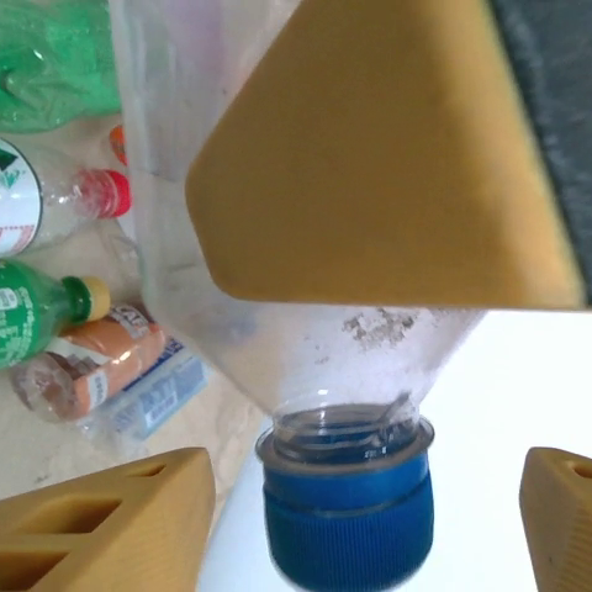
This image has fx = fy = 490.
What is the distance between the camera and the white label seen at (5,188)? (Unit: centimetres) A rough figure will do.
23 cm

Compute the depth of the blue cap in camera coordinates. (Unit: centimetres) A rough figure will do.
8 cm

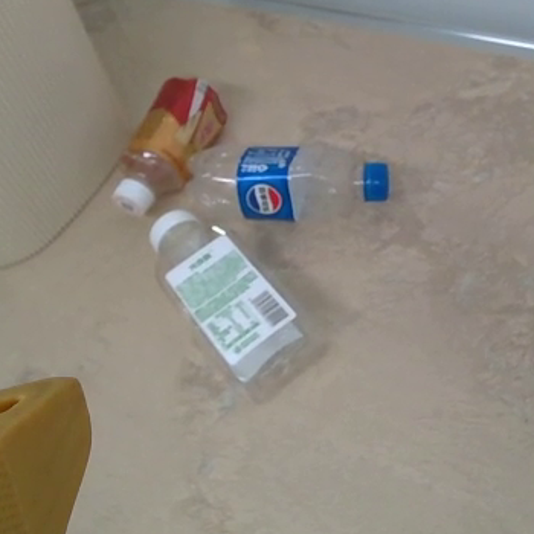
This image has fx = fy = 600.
What is the distance between the camera and the blue cap? (Unit: centimetres) A rough figure will do.
46 cm

